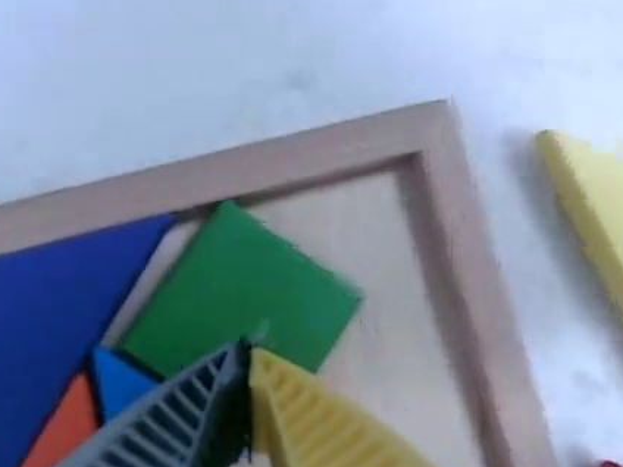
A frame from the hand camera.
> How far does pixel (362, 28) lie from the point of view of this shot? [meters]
I'd estimate 0.156 meters.
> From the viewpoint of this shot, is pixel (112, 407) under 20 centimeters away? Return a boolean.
true
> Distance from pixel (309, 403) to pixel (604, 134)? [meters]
They're about 0.105 meters apart.
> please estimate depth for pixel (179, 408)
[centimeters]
Estimated at 10.4 centimeters.
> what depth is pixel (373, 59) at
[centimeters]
Somewhere near 15.5 centimeters.
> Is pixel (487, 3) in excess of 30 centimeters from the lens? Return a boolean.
false
